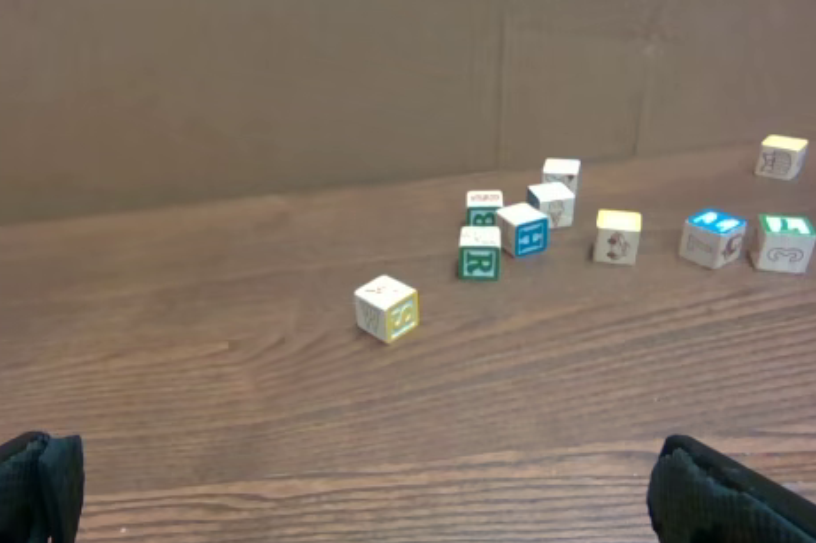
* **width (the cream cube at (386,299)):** 42 mm
